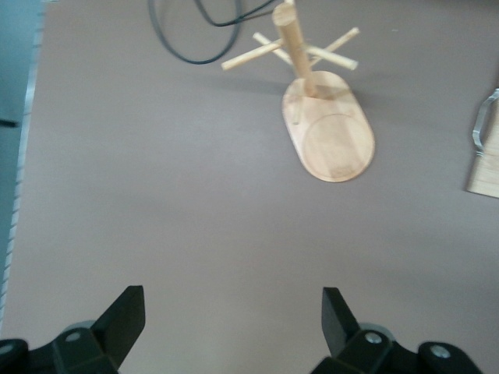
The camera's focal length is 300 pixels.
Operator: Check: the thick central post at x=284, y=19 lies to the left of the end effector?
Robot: no
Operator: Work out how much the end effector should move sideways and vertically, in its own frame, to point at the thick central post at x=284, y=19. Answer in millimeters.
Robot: right by 44 / up by 226
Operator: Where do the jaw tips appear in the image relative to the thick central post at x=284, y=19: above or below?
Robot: below
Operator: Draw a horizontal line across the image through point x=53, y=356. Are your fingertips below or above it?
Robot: above
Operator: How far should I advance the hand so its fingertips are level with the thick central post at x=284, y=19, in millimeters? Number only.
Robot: 167
